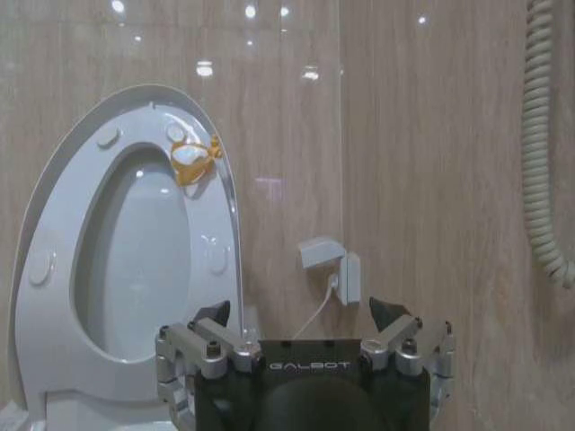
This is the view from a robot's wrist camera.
How far is the spot at pixel (234, 281) from where the picture was taken in mm? Answer in JSON.
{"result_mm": 498}
Looking at this photo, would you say the spot at pixel (259, 217) is nearer to the camera than the spot at pixel (145, 101)? Answer in JSON.
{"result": false}
Checking: how far is the spot at pixel (160, 166) from my camera right now in mm? Answer in JSON.
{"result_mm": 586}
Camera distance of the spot at pixel (485, 173) in mm? Answer in JSON.
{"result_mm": 344}
What distance separates the spot at pixel (160, 166) from the spot at pixel (259, 217) in mm? Answer in JSON.
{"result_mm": 317}
